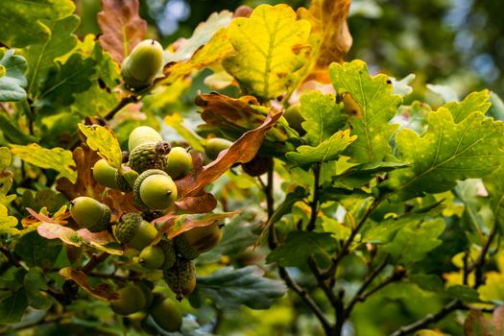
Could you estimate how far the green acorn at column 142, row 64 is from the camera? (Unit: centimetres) 57 centimetres
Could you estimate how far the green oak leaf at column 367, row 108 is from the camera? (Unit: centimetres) 55 centimetres
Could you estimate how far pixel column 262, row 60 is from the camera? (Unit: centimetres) 58 centimetres
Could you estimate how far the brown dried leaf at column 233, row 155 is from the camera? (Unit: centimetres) 51 centimetres
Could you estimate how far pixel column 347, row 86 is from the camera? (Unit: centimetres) 55 centimetres
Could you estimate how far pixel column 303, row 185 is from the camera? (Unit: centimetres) 59 centimetres
